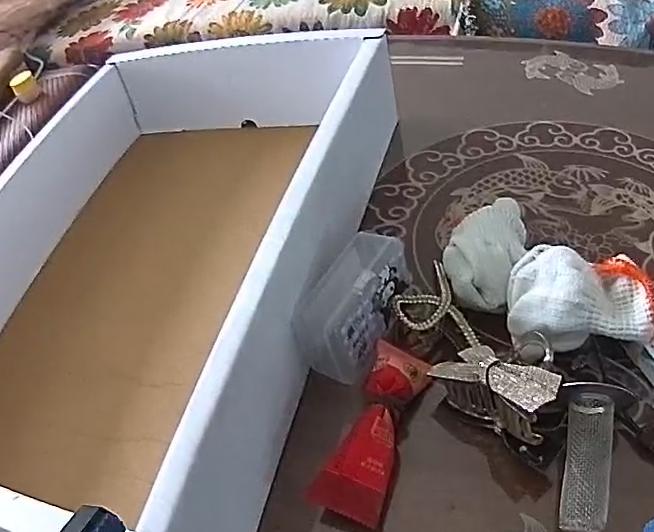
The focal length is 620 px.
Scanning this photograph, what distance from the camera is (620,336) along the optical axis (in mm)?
342

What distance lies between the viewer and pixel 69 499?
38.4 cm

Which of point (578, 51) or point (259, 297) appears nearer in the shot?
point (259, 297)

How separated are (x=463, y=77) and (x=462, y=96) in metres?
0.044

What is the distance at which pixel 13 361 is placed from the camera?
0.486 m

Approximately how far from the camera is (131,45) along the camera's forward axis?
1.198 m

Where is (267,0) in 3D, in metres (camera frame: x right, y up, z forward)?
(-0.124, 0.529, 1.142)

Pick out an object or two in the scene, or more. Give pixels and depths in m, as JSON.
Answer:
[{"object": "white box", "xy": [285, 284], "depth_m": 0.372}]

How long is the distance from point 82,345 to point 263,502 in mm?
222

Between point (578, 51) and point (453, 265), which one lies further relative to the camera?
point (578, 51)

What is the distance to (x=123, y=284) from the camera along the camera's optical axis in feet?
1.717

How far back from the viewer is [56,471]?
40.1 cm

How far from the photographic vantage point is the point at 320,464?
373 mm

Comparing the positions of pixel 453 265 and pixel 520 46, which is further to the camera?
pixel 520 46

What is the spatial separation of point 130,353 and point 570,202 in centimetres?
38.2

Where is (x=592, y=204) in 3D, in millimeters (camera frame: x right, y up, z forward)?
(223, 56, 486)

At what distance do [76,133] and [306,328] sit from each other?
0.376 metres

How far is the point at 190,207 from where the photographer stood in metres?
0.581
